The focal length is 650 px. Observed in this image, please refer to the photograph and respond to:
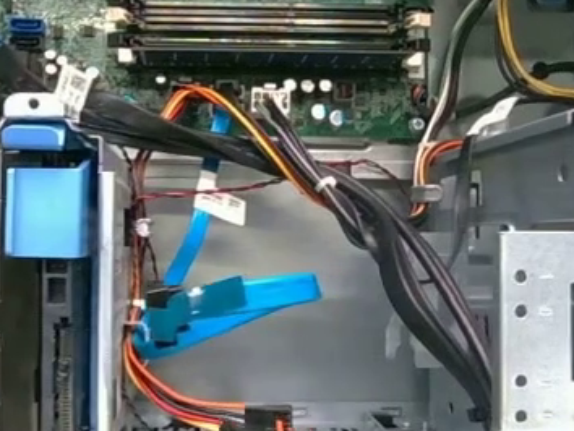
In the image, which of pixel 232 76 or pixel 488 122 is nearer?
pixel 488 122

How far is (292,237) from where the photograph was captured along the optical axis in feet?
1.15

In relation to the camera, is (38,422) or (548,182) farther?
(548,182)

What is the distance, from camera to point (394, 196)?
1.142ft

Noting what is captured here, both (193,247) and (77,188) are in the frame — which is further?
(193,247)

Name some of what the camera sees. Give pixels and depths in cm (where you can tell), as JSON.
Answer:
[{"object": "blue flat cable", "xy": [229, 307]}, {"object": "disk", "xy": [54, 363], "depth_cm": 18.4}]

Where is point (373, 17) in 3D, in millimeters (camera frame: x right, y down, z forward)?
(43, -101, 335)

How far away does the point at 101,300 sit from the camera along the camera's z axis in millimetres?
192

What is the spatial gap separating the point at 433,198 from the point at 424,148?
33 mm

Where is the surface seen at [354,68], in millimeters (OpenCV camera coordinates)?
(34, -75, 337)

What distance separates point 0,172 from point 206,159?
0.12 metres

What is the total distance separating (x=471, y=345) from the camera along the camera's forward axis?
0.23 m

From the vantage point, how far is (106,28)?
0.32 m

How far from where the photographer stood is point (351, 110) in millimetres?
337

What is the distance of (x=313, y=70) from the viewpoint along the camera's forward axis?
0.33 meters

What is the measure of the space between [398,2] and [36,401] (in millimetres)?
252

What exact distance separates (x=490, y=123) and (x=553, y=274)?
94 mm

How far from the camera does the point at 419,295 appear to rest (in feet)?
0.77
